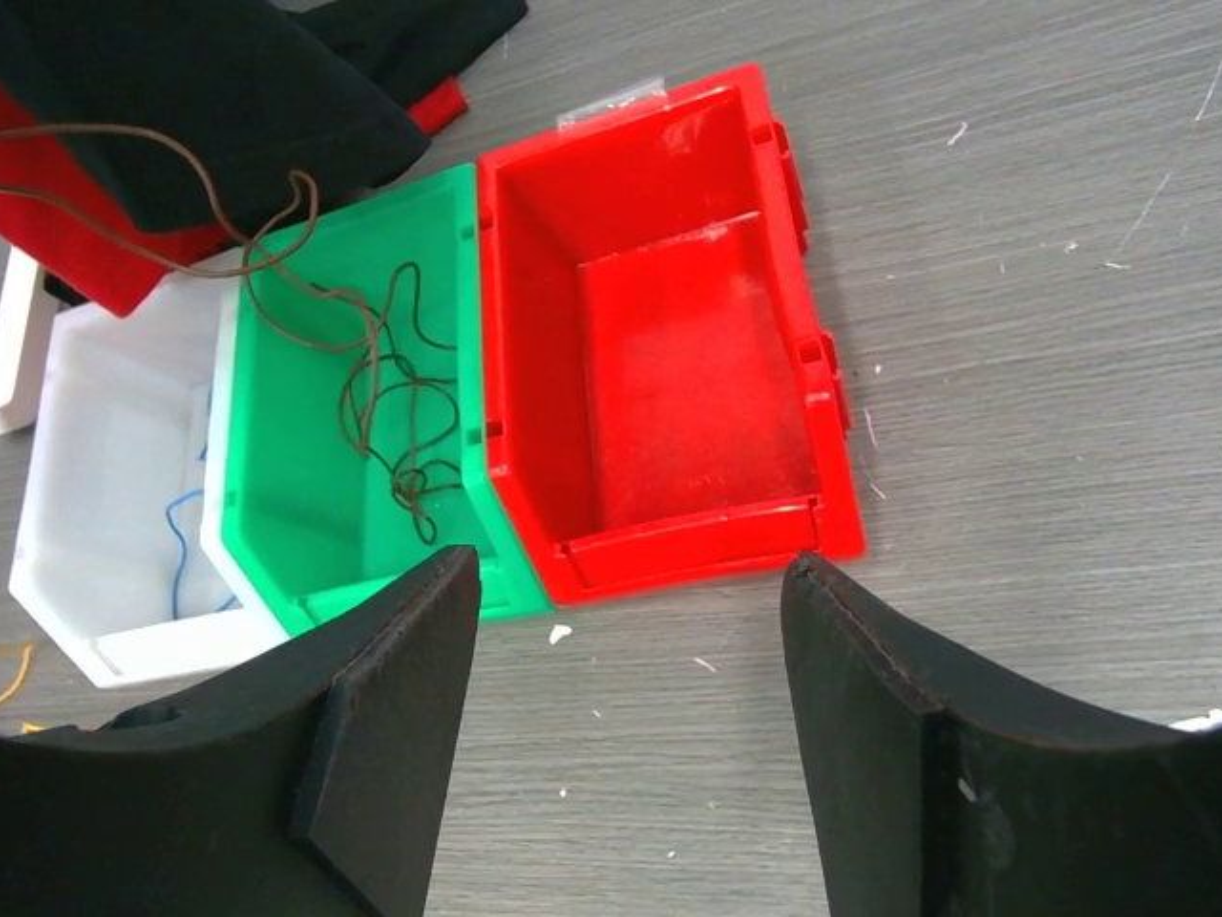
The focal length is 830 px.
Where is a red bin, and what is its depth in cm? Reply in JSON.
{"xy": [671, 476], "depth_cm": 34.9}
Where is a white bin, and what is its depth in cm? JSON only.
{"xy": [119, 440], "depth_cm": 42.7}
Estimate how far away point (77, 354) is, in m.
0.412
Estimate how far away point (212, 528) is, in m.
0.328
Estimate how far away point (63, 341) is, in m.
0.406
